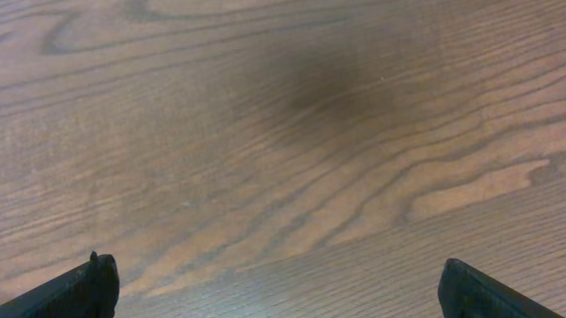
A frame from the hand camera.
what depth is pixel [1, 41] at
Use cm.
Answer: I'd say 32.7 cm.
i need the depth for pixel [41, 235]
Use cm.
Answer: It's roughly 27.6 cm from the lens.
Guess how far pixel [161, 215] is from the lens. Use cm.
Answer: I'd estimate 27.5 cm.
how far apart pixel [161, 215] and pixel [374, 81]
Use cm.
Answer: They're about 22.1 cm apart.
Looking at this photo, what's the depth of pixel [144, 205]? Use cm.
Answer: About 27.8 cm from the camera.
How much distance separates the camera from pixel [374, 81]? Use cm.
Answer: About 29.4 cm.
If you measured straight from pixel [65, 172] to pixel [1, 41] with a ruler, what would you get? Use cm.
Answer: About 16.4 cm apart.
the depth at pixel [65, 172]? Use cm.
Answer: I'd estimate 28.9 cm.
